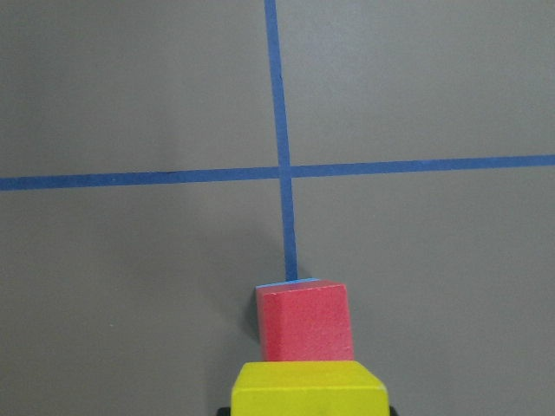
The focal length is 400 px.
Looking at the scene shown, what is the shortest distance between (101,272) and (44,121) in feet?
0.416

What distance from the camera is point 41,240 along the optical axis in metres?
0.306

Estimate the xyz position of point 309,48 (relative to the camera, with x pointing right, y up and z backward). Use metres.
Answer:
(0.027, 0.139, -0.348)

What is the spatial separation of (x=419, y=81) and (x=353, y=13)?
0.084 metres

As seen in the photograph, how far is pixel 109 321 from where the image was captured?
30.6 centimetres

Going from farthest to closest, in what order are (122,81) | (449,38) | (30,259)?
(449,38)
(122,81)
(30,259)

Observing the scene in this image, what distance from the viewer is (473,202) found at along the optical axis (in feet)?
1.163

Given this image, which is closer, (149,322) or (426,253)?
(149,322)

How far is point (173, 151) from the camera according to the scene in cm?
32.5

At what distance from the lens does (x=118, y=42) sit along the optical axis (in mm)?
328

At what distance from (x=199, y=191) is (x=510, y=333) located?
292 millimetres

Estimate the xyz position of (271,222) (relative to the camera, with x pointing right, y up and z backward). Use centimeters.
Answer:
(-0.5, -1.0, -33.0)

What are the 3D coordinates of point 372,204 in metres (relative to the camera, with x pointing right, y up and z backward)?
(0.081, 0.004, -0.343)

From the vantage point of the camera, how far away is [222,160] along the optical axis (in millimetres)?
329

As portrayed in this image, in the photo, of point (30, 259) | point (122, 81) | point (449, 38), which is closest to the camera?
point (30, 259)

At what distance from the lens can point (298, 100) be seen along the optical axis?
0.343 meters

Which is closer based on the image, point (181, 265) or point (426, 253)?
point (181, 265)

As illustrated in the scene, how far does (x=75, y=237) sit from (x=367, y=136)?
0.250m

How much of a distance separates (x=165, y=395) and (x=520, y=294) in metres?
0.309

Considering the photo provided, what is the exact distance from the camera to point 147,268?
1.029 ft

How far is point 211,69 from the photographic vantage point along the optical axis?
336mm

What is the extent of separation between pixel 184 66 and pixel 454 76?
240 mm

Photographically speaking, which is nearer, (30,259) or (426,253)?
(30,259)
